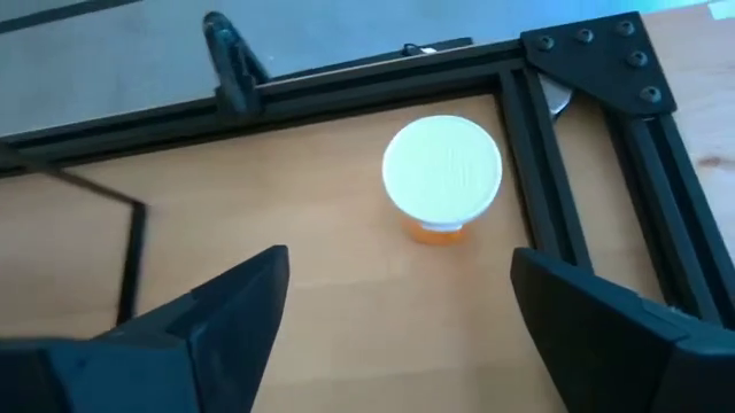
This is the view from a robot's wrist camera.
[request] Tell me whether the orange bottle is above or below the gripper axis in the wrist view, and how far. [inches]
[reply] A correction of 0.6 inches up.
[request] Figure out whether the orange bottle lies left or right of the hand.
[reply] Hmm, right.
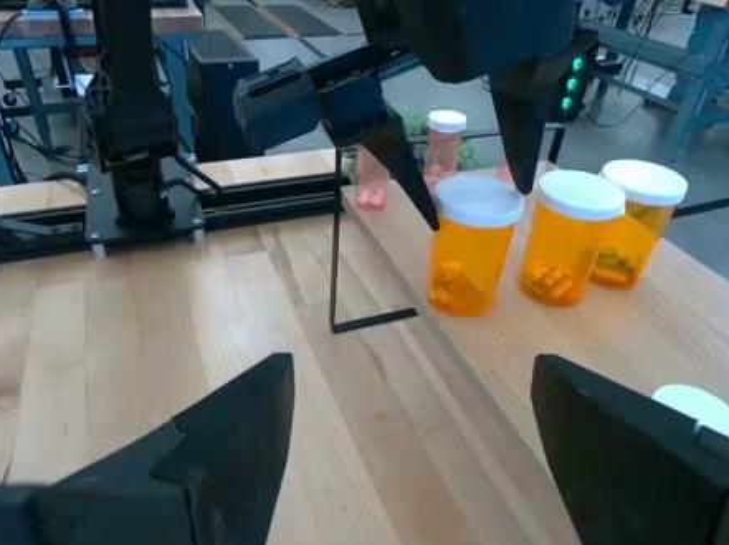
[request] Figure out whether the orange bottle lies left or right of the hand.
[reply] Hmm, right.
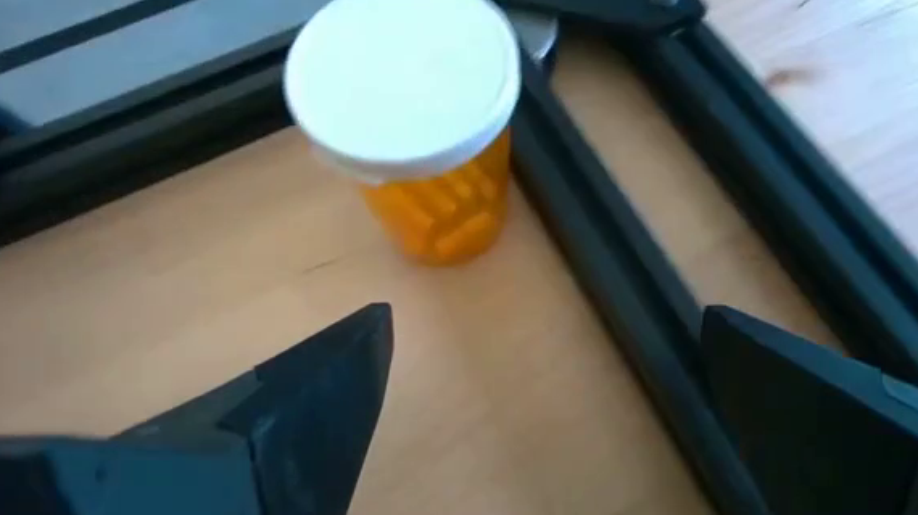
[request] Figure out whether the orange bottle lies left or right of the hand.
[reply] Hmm, left.
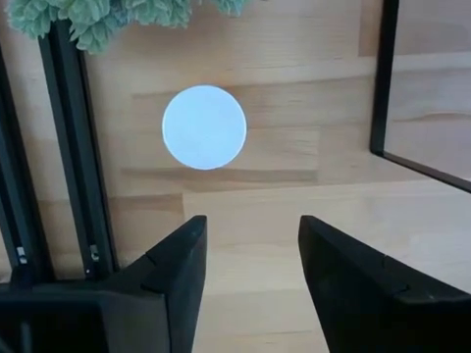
[request] Figure out whether the white cap lies left or right of the hand.
[reply] Hmm, left.
